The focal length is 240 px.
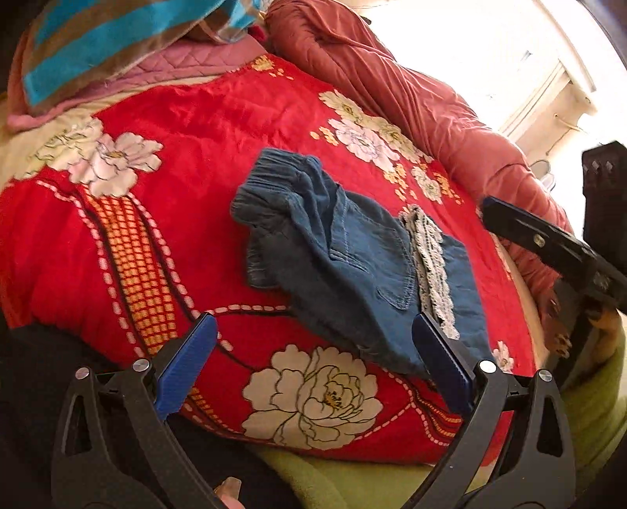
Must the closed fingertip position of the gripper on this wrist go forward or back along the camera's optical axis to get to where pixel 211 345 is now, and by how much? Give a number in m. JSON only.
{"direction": "back", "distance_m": 0.030}

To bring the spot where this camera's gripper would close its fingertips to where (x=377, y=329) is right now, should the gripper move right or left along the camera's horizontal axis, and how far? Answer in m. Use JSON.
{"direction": "right", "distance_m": 0.042}

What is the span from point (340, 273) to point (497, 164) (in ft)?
2.763

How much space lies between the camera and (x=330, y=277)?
0.475 ft

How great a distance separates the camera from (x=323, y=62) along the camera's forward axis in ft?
1.797

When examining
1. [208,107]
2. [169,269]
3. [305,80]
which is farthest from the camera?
[305,80]

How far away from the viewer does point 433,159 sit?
2.025ft

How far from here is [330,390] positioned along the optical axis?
0.474ft

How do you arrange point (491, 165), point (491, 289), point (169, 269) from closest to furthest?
1. point (169, 269)
2. point (491, 289)
3. point (491, 165)

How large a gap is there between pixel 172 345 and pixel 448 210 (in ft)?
1.886

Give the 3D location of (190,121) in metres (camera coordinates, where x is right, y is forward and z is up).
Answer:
(-0.147, 0.233, 0.155)

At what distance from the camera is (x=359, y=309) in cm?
14.5

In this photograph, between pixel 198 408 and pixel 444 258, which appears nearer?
pixel 198 408

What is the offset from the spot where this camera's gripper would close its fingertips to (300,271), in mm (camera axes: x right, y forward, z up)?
(-7, 17, 22)

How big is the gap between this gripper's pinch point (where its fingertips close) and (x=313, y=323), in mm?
29

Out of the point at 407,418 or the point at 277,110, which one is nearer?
the point at 407,418

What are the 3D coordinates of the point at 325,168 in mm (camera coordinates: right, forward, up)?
(16, 307, 109)

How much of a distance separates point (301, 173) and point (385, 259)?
119 millimetres

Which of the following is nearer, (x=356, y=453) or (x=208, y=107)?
(x=356, y=453)

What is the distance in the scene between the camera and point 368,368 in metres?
0.166

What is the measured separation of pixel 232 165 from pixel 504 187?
87.1 cm

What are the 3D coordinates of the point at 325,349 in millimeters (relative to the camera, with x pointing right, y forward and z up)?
(9, 157, -69)

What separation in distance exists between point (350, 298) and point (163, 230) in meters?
0.131

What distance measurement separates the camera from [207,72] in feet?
1.146

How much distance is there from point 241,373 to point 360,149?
39.5 cm

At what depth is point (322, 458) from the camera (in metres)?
0.132

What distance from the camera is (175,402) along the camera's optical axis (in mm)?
62
